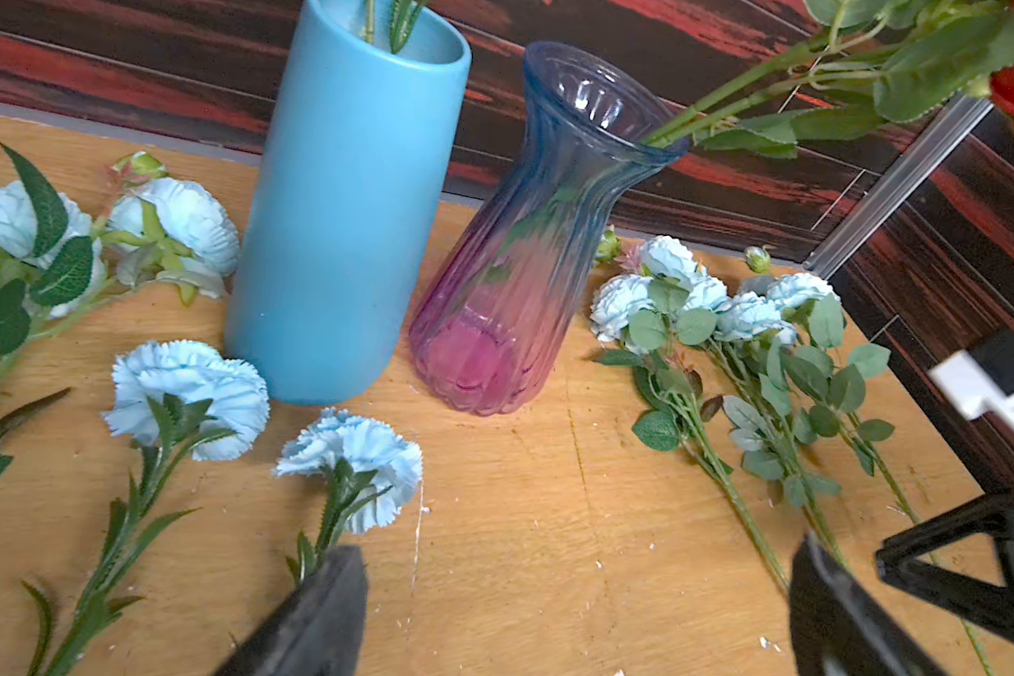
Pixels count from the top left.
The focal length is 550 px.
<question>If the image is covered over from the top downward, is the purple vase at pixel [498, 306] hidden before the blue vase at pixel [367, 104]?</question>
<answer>No</answer>
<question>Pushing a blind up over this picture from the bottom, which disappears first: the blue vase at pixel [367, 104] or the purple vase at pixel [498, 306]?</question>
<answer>The purple vase</answer>
